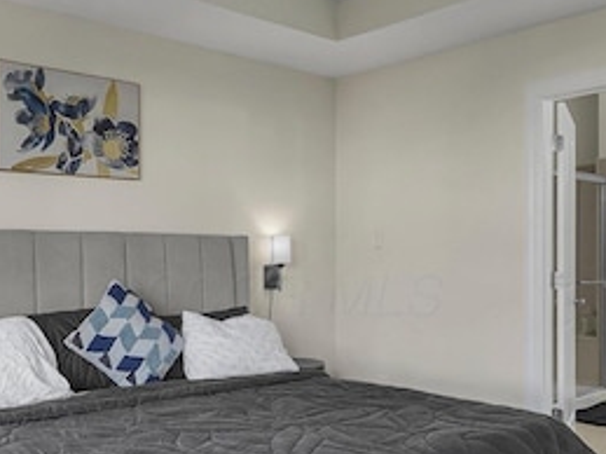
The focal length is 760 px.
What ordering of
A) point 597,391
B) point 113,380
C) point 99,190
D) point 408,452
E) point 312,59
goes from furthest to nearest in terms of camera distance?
point 597,391 > point 312,59 > point 99,190 > point 113,380 > point 408,452

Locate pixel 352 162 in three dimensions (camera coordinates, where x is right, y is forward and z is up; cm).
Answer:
(33, 515, 42)

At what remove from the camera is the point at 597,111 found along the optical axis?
6.79 metres

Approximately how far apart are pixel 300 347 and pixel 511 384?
1.39m

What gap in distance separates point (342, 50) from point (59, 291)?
7.06ft

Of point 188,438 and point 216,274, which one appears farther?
point 216,274

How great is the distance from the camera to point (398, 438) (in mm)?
2322

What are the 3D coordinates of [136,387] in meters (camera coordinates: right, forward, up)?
(-0.72, 3.23, -0.70)

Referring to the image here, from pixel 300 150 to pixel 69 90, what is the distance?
5.35 feet

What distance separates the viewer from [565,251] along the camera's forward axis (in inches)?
179

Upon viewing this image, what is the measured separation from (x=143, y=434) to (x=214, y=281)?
1971 millimetres

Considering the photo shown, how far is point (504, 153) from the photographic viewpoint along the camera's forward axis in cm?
432

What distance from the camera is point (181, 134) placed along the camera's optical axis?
172 inches

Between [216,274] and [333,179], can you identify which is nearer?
[216,274]

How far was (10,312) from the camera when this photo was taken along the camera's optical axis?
3500mm

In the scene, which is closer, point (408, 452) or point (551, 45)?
point (408, 452)

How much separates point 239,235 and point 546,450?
8.23ft

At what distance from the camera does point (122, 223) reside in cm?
407

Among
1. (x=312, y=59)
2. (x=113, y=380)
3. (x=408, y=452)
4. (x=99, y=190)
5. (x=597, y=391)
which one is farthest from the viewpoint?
(x=597, y=391)

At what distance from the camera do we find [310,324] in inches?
197

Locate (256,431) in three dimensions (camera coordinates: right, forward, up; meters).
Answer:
(-0.15, 2.44, -0.67)

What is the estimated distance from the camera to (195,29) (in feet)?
13.6

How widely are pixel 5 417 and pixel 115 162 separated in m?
1.74
